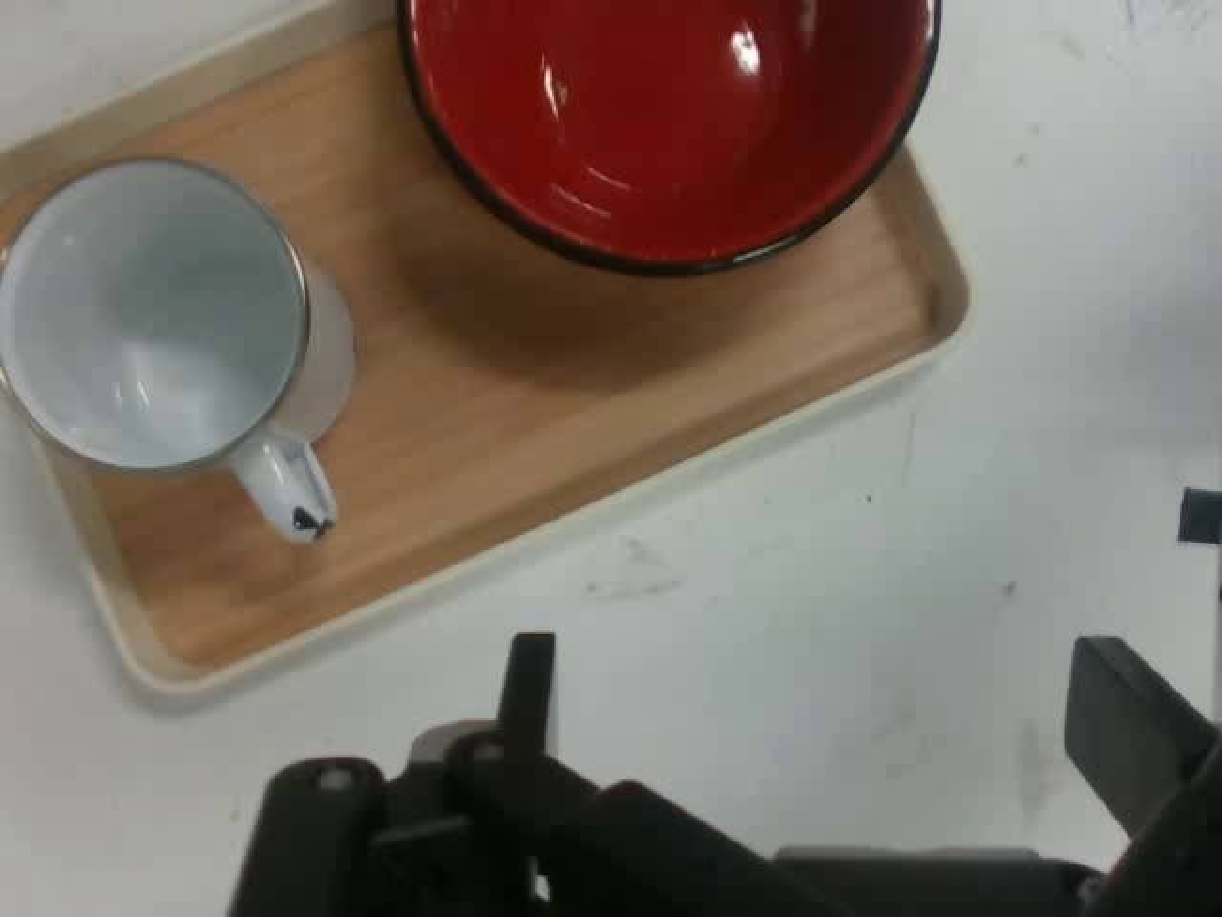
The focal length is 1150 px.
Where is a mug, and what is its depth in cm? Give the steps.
Location: (153, 318)
Edge pixels: (139, 469), (247, 195)
Apparent span = √((247 − 139)² + (469 − 195)²) = 295 px
Physical span ≈ 8.0 cm
Distance from the camera = focal length × physical span / apparent span = 1150 × 8.0 / 295 = 31.2 cm
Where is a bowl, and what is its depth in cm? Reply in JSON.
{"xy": [671, 113], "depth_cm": 39.8}
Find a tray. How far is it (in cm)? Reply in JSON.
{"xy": [573, 419], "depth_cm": 39.7}
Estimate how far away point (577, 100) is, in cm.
39.8
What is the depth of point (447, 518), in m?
0.395
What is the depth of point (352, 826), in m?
0.113
